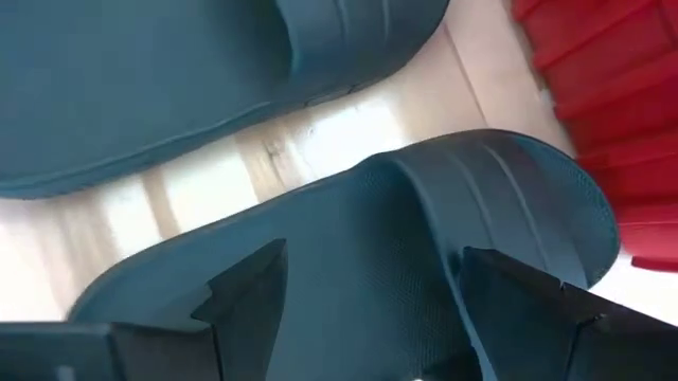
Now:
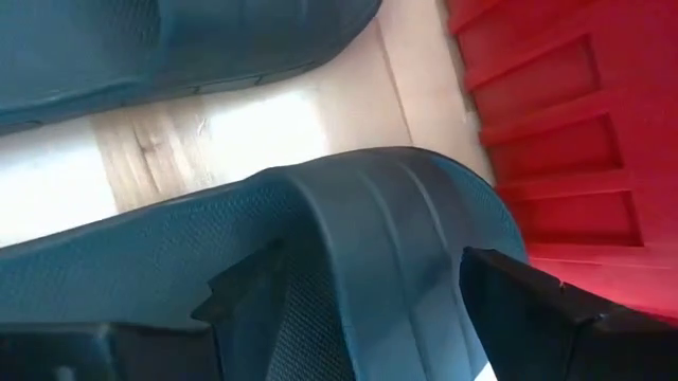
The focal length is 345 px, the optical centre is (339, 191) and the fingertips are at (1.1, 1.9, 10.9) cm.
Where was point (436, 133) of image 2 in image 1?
[510, 115]
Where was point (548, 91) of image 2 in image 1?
[622, 58]
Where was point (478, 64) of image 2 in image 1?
[546, 43]
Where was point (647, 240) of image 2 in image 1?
out of view
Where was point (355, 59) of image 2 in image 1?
[428, 59]
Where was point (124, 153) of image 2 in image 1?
[258, 159]
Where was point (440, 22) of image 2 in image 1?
[504, 11]
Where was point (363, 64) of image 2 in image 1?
[436, 61]
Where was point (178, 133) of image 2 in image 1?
[293, 139]
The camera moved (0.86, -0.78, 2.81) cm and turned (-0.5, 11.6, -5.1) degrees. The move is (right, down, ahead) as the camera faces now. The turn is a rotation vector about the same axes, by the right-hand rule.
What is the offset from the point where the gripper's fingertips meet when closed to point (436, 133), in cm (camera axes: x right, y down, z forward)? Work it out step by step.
In image 1: (510, 115)
Lens distortion: small
Corrected for the turn = (510, 115) rotated by (0.5, -11.6, 5.1) degrees = (436, 129)
Parallax in y = 129 - 133 = -4 px, too small to triangulate
Depth by eye ≈ 17.9 cm
Right of the camera = (x - centre x) · depth / focal length = (436 - 339) · 17.9 / 345 = 5.0 cm
Down from the camera = (y - centre y) · depth / focal length = (133 - 191) · 17.9 / 345 = -3.0 cm
Offset = (right, down, depth) - fingertips = (5.0, -3.0, 17.9) - (1.1, 1.9, 10.9) = (3.9, -4.9, 7.0) cm
Between the fingers? no
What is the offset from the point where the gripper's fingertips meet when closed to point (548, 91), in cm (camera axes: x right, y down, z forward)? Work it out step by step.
In image 1: (622, 58)
Lens distortion: small, but the point shifts too little to triangulate reliably
Depth by eye ≈ 15.0 cm
Right of the camera = (x - centre x) · depth / focal length = (548 - 339) · 15.0 / 345 = 9.1 cm
Down from the camera = (y - centre y) · depth / focal length = (91 - 191) · 15.0 / 345 = -4.3 cm
Offset = (right, down, depth) - fingertips = (9.1, -4.3, 15.0) - (1.1, 1.9, 10.9) = (8.0, -6.2, 4.1) cm
Between the fingers? no
